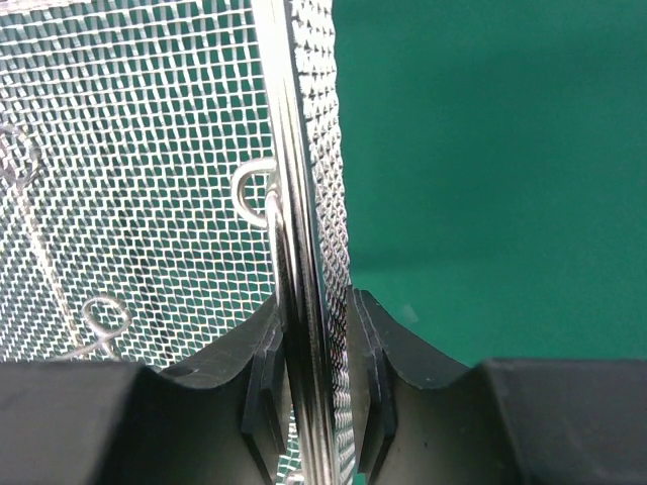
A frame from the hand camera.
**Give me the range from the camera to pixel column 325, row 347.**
114 millimetres.

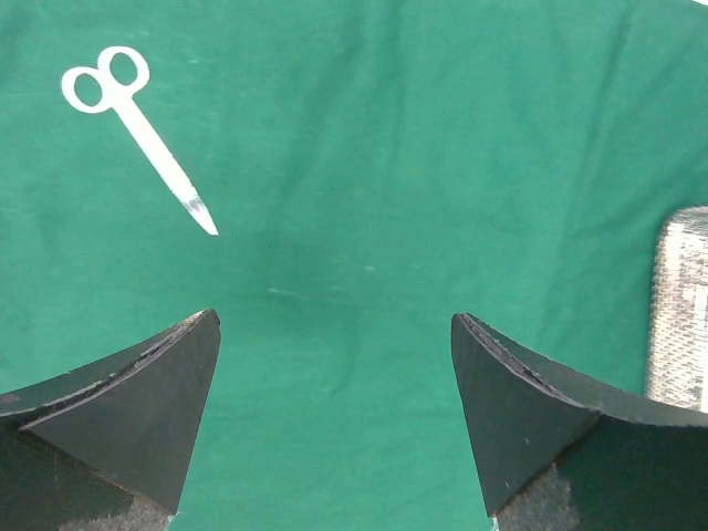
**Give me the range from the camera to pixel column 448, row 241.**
367 millimetres.

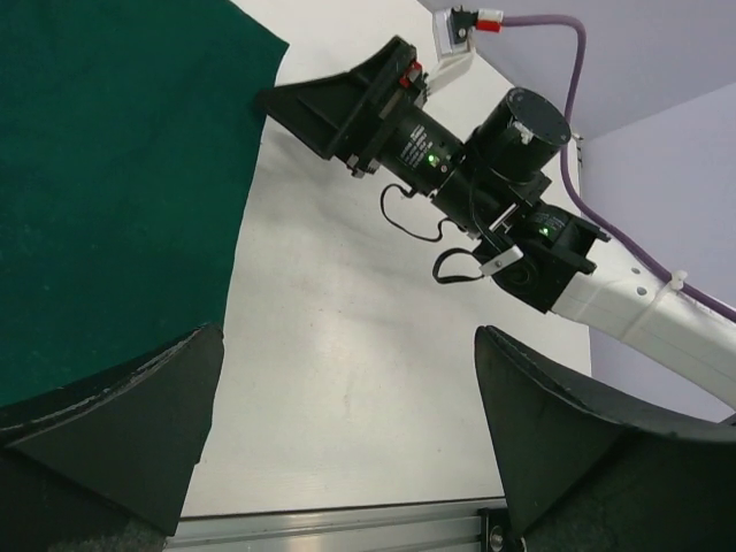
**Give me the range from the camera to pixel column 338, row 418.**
455 millimetres.

